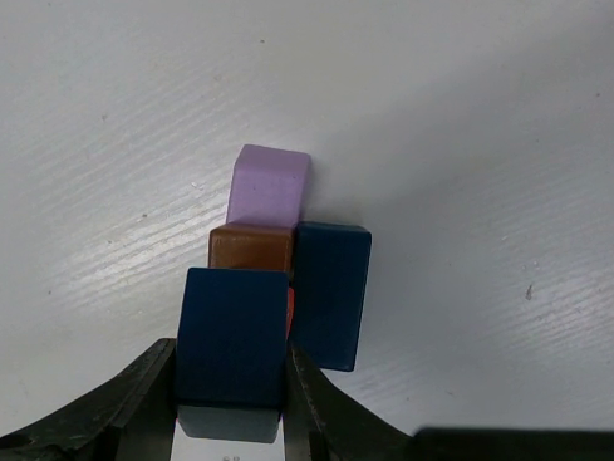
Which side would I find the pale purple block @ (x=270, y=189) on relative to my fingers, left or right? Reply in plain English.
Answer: The lateral correction needed for the pale purple block @ (x=270, y=189) is to the right.
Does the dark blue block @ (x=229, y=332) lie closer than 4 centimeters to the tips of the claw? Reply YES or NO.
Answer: YES.
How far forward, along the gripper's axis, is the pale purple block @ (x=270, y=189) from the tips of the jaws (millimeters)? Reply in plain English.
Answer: The remaining forward travel before the fingers are even with the pale purple block @ (x=270, y=189) is 79 millimeters.
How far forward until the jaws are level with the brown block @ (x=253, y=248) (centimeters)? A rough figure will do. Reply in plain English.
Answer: Along the tool axis, the brown block @ (x=253, y=248) sits beyond the tool tip by 4 centimeters.
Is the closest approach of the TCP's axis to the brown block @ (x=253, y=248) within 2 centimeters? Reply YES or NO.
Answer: YES.
